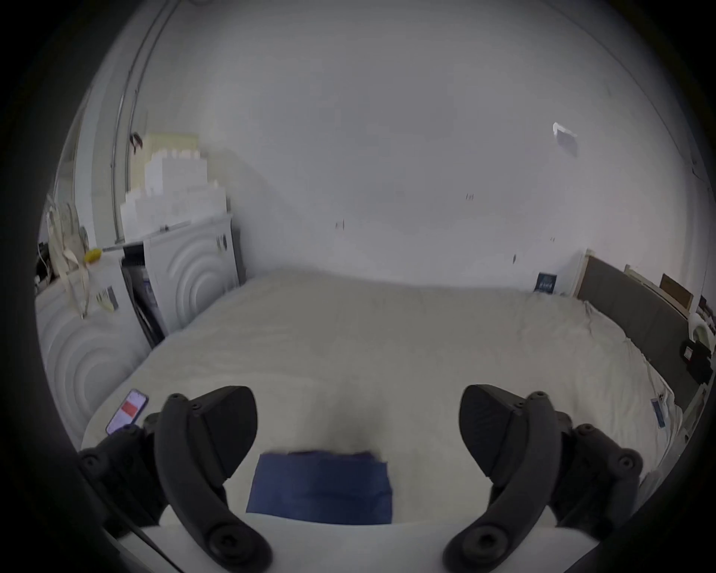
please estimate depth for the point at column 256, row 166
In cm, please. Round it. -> 96 centimeters
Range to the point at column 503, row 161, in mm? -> 783 millimeters
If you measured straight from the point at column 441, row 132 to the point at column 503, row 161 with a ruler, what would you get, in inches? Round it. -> 14 inches
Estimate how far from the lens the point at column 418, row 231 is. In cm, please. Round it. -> 100 centimeters
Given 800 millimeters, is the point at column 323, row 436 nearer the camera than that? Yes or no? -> yes
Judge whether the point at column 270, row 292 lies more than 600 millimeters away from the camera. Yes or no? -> yes
